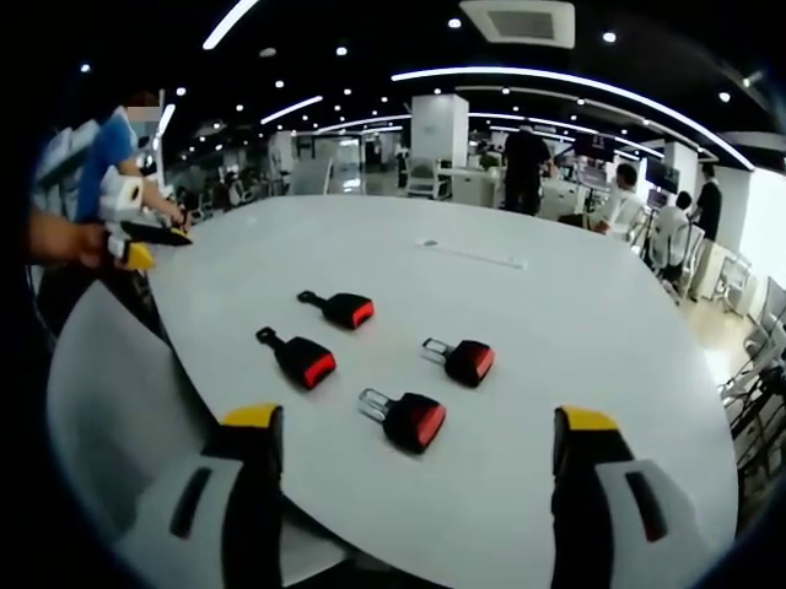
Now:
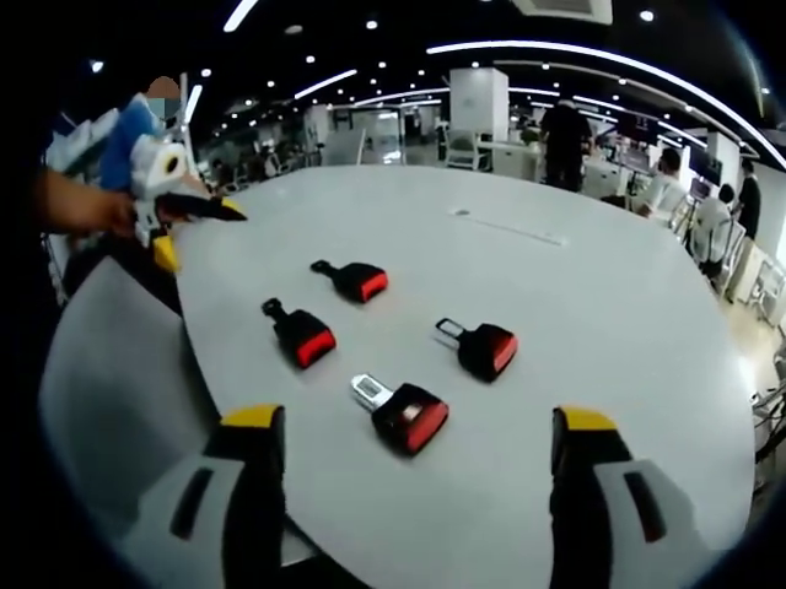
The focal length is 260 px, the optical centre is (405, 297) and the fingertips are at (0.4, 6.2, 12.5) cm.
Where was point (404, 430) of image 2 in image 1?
[412, 432]
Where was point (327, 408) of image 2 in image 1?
[337, 421]
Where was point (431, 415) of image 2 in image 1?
[433, 417]
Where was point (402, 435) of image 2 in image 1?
[410, 437]
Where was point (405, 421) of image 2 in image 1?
[412, 424]
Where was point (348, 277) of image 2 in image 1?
[338, 306]
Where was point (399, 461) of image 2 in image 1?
[409, 461]
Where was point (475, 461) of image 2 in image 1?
[474, 453]
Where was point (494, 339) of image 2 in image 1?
[474, 352]
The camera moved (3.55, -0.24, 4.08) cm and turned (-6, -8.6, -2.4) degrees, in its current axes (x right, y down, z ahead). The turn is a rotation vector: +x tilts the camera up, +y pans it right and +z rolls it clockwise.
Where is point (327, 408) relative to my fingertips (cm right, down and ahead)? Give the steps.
In image 1: (337, 421)
Lens distortion: noticeable, but triangulation still works here
Corrected for the turn = (337, 421) rotated by (6, 8.6, 2.4) degrees = (375, 384)
Shift in x = 375 - 327 = 48 px
Pixels from centre = 375 - 405 = -30 px
Depth = (focal length × move right - pixels from centre × move ahead) / shift = (260 × 3.55 - (-30) × 4.08) / 48 = (923 - (-122.4)) / 48 = 1045.4 / 48 = 21.8 cm
Right of the camera ≈ -7.2 cm
Down from the camera ≈ 10.2 cm
Offset = (right, down, depth) - fingertips = (-7.2, 10.2, 21.8) - (0.4, 6.2, 12.5) = (-7.6, 4.0, 9.3) cm
Would closing now pinch that exact spot? no
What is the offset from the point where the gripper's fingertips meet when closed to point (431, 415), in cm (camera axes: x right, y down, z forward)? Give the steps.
In image 1: (433, 417)
Lens distortion: small
Corrected for the turn = (433, 417) rotated by (6, 8.6, 2.4) degrees = (467, 390)
Shift in x = 467 - 431 = 36 px
Pixels from centre = 467 - 405 = 62 px
Depth = (focal length × move right - pixels from centre × move ahead) / shift = (260 × 3.55 - 62 × 4.08) / 36 = (923 - 252.96) / 36 = 670.04 / 36 = 18.6 cm
Right of the camera ≈ 2.0 cm
Down from the camera ≈ 9.1 cm
Offset = (right, down, depth) - fingertips = (2.0, 9.1, 18.6) - (0.4, 6.2, 12.5) = (1.6, 2.9, 6.1) cm
Would closing now pinch that exact spot? no
